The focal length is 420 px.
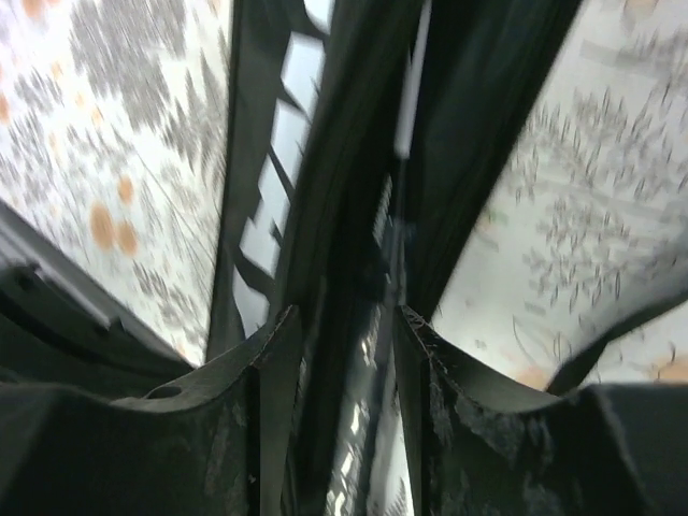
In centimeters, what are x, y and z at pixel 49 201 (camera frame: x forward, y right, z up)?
(41.0, -29.4, 6.0)

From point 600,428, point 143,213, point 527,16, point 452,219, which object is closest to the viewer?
point 600,428

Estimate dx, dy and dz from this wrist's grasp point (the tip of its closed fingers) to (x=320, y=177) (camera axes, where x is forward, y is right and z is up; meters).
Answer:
(0.005, -0.008, 0.050)

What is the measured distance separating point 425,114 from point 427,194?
33mm

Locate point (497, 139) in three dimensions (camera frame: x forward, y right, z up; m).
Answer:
(0.163, 0.058, 0.048)

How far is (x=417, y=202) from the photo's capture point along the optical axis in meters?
0.181

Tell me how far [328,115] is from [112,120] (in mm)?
254

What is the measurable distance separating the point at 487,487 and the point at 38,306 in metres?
0.159

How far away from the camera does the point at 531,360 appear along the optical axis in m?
0.171

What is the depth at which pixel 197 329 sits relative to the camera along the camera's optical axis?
0.987ft

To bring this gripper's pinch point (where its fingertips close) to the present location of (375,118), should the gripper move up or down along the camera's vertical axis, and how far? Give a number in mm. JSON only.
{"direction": "up", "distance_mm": 72}

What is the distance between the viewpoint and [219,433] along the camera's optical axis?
0.062 metres

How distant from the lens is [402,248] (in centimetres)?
17.9

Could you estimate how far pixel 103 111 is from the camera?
0.327 m

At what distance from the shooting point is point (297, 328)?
0.140m

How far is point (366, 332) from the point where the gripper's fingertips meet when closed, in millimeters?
38

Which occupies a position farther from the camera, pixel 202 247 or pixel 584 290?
pixel 202 247

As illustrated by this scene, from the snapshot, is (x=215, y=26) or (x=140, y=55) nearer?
(x=215, y=26)

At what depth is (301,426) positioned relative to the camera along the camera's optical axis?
0.190 meters

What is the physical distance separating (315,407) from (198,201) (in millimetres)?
161

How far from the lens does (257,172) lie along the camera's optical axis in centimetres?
23.0

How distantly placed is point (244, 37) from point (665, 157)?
20.1 centimetres

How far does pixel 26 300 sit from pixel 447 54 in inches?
7.14

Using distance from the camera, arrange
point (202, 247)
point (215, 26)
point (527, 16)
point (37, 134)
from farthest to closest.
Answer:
point (37, 134)
point (202, 247)
point (215, 26)
point (527, 16)

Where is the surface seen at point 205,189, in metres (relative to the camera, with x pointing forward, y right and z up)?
(0.271, -0.092, 0.047)

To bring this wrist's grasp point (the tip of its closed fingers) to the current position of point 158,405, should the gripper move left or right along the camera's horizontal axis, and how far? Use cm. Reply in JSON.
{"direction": "left", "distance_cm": 2.7}

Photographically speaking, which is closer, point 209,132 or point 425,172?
point 425,172
